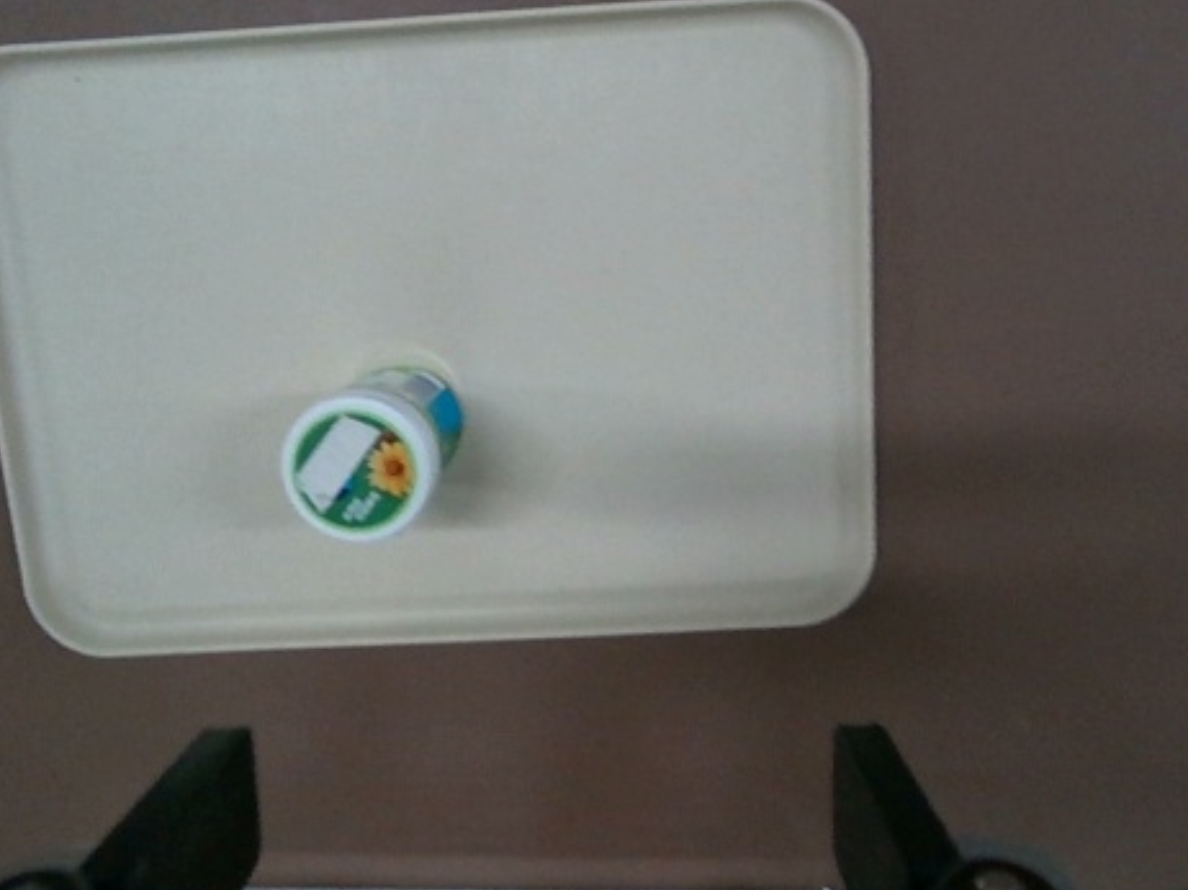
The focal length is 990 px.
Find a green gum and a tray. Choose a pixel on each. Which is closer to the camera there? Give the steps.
Green gum: pixel (379, 459), depth ≈ 35.4 cm
Tray: pixel (626, 209), depth ≈ 41.9 cm
Comparison: 35.4 < 41.9
Closer: green gum
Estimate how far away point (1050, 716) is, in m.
0.461
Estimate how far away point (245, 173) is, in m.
0.419
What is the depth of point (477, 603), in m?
0.453
